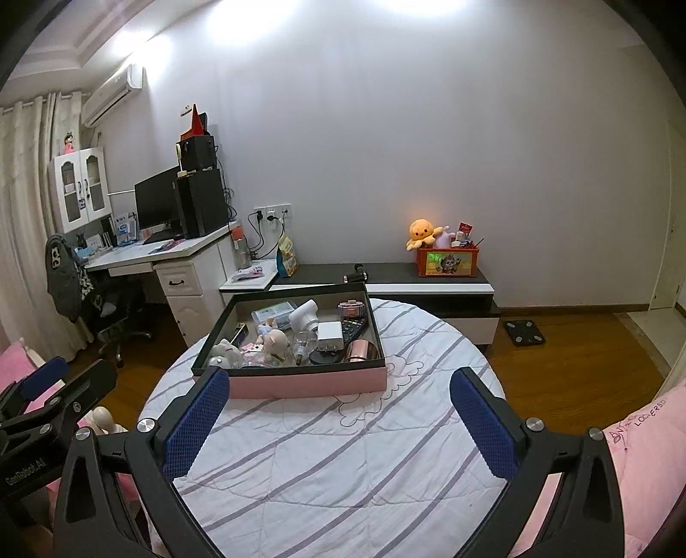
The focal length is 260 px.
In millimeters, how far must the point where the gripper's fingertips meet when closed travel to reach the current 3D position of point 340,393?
242

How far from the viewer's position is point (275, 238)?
1595 millimetres

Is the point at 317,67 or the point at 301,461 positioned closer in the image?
the point at 301,461

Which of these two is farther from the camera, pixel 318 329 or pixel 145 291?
pixel 145 291

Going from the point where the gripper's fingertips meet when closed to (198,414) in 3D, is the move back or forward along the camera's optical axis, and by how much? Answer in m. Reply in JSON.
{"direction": "back", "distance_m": 0.051}

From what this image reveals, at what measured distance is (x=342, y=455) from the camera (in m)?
0.265

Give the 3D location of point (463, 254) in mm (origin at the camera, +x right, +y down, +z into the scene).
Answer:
(649, -206, 1254)

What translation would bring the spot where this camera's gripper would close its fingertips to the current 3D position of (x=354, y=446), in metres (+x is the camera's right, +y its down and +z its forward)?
(0.018, 0.142, 0.146)

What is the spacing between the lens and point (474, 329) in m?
1.244

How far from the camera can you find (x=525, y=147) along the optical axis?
1089mm

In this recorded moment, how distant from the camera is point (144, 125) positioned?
132.0cm

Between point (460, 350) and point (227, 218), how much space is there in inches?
60.57

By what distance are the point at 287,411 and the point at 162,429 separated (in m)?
0.293

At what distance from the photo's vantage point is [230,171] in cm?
144.5

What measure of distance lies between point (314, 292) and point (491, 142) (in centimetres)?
139.3

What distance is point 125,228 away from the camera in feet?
5.611

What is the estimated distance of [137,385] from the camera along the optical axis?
1271 millimetres

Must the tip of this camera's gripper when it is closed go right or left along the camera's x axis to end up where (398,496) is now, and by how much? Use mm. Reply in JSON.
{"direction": "right", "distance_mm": 62}

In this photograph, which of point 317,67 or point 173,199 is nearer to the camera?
point 317,67

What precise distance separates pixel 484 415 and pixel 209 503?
299mm

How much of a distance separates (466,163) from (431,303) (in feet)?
2.694

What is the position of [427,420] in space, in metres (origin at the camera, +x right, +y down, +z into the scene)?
(0.113, 0.158, 0.293)

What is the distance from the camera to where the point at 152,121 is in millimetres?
1305

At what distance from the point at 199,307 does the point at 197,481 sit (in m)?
1.227

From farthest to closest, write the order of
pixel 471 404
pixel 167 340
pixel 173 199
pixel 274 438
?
pixel 167 340 > pixel 173 199 > pixel 274 438 > pixel 471 404

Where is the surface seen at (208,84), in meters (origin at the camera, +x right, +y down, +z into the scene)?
(-0.855, -1.386, 1.171)

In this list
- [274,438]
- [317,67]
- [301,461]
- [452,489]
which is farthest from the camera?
[317,67]
